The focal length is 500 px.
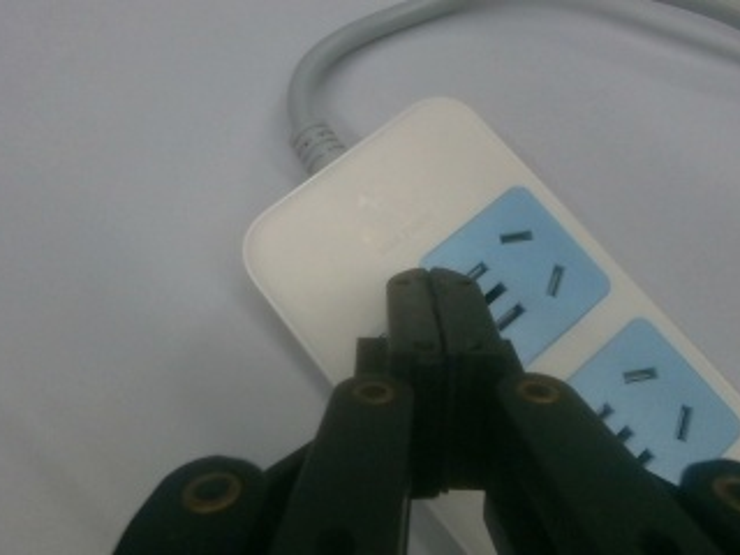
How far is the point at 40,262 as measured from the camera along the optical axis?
0.15 meters

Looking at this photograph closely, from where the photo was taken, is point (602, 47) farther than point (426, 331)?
Yes

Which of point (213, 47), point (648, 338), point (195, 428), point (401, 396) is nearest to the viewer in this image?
point (401, 396)

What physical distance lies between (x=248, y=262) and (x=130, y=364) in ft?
0.17

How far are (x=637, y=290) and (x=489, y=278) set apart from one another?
0.116 feet

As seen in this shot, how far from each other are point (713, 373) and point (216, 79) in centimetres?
16.3

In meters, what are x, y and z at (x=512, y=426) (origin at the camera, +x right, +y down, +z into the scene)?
(0.019, 0.019, 0.065)

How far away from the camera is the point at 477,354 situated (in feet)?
0.25

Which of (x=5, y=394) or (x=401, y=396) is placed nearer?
(x=401, y=396)

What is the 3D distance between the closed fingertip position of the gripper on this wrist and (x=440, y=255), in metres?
0.01

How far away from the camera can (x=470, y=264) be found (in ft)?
0.39

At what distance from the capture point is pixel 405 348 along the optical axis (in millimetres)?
77

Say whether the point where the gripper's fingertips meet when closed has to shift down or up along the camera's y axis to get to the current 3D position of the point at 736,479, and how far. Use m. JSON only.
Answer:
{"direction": "down", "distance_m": 0.016}

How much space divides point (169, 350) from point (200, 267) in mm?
25

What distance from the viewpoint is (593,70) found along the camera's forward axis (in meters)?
0.17

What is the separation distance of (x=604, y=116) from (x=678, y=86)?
1.16 inches

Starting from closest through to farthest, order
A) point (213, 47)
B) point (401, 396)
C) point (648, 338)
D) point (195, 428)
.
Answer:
point (401, 396) → point (648, 338) → point (195, 428) → point (213, 47)

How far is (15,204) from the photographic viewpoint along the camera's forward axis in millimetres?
152

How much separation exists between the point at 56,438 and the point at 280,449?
6.0 centimetres

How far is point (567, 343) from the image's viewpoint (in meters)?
0.11

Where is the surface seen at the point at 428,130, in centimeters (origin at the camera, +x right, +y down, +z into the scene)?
(1.5, -3.7, 12.7)

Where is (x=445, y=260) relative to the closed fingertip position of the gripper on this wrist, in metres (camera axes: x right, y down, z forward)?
(0.006, -0.011, 0.006)

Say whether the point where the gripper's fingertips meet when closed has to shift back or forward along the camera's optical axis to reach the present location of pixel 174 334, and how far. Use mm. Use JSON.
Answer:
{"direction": "forward", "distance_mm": 31}

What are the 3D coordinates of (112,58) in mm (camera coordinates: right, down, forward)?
(-84, -71, 165)

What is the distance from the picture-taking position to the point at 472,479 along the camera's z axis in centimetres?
7.9

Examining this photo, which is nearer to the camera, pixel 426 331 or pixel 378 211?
pixel 426 331

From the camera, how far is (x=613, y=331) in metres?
0.11
